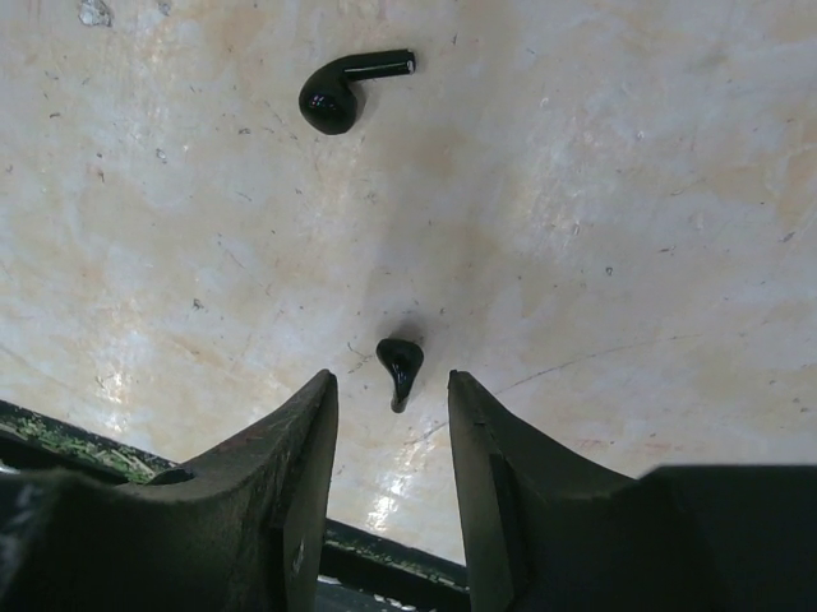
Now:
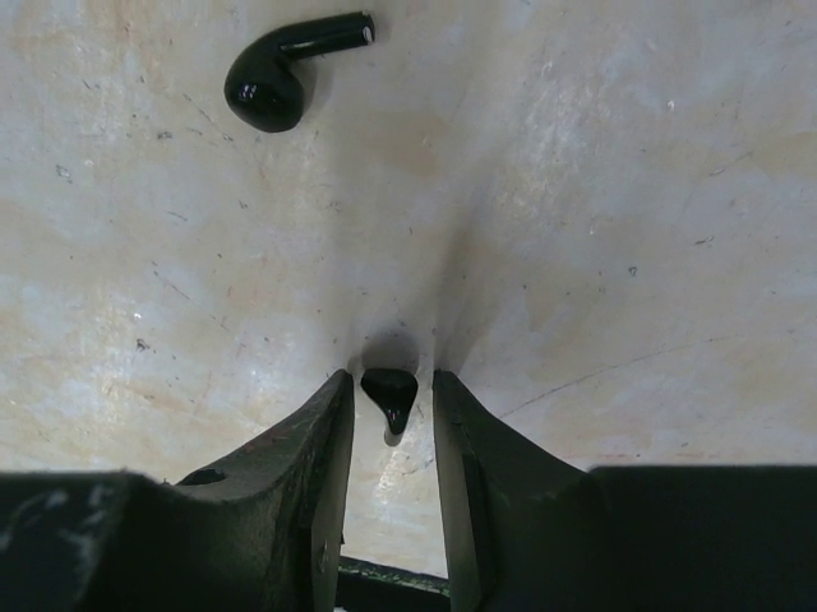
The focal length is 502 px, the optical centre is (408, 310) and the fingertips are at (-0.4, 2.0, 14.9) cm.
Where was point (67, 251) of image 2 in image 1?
[150, 219]
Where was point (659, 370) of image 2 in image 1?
[630, 362]
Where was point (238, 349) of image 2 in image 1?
[276, 315]
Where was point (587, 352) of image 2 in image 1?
[570, 340]
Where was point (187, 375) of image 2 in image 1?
[230, 335]
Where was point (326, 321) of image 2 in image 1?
[352, 295]
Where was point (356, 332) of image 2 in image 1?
[377, 306]
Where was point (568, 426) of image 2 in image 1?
[552, 409]
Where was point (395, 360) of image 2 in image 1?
[407, 334]
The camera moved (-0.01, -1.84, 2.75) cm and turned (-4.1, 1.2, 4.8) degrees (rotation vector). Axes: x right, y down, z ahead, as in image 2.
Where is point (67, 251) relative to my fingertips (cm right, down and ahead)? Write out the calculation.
Match in image 1: (150, 219)
Lens distortion: small
Without the rotation = (150, 219) rotated by (4.1, -1.2, -4.8) degrees = (124, 203)
Disparity in x = 124 - 67 = 57 px
Pixels from centre = 124 - 408 = -284 px
Depth = (focal length * move right - pixels from centre * move ahead) / disparity = (502 * (-0.01) - (-284) * 2.75) / 57 = (-5.02 - (-781)) / 57 = 775.98 / 57 = 13.6 cm
Right of the camera: about -9.4 cm
Down from the camera: about -1.6 cm
From the fingertips = (right, down, depth) - fingertips = (-9.4, -1.6, 13.6) - (-0.4, 2.0, 14.9) = (-9.0, -3.6, -1.3) cm
Would the fingertips close on that exact spot? no
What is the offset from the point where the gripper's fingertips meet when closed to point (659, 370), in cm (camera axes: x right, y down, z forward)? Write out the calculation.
Match in image 1: (630, 362)
Lens distortion: small
Without the rotation = (630, 362) rotated by (4.1, -1.2, -4.8) degrees = (619, 308)
Disparity in y = 308 - 370 = -62 px
Pixels from centre = 308 - 310 = -2 px
Depth = (focal length * move down - pixels from centre * move ahead) / disparity = (502 * (-1.84) - (-2) * 2.75) / (-62) = (-923.68 - (-5.5)) / (-62) = -918.18 / (-62) = 14.8 cm
Right of the camera = (x - centre x) * depth / focal length = (659 - 408) * 14.8 / 502 = 7.4 cm
Down from the camera = (y - centre y) * depth / focal length = (370 - 310) * 14.8 / 502 = 1.8 cm
From the fingertips = (right, down, depth) - fingertips = (7.4, 1.8, 14.8) - (-0.4, 2.0, 14.9) = (7.8, -0.2, -0.1) cm
Would the fingertips close on that exact spot? no
